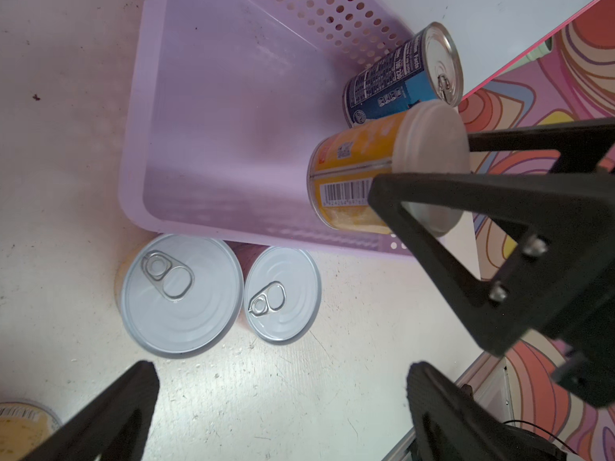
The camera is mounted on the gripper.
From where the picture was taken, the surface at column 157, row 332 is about 14.7 cm away.
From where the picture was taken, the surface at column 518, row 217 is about 10.0 cm away.
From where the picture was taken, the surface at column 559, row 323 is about 10.0 cm away.
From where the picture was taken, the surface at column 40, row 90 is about 15.8 cm away.
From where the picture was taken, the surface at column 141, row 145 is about 12.9 cm away.
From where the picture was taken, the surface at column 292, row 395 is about 27.7 cm away.
